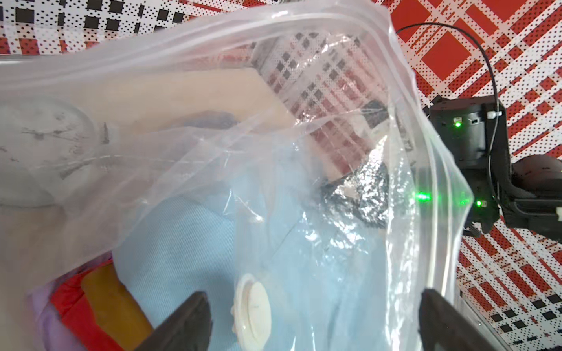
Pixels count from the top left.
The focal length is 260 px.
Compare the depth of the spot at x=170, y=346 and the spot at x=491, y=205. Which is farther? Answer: spot at x=491, y=205
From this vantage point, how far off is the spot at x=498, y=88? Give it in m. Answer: 0.472
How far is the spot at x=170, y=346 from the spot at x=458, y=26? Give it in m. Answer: 0.649
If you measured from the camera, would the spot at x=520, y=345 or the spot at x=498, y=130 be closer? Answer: spot at x=498, y=130
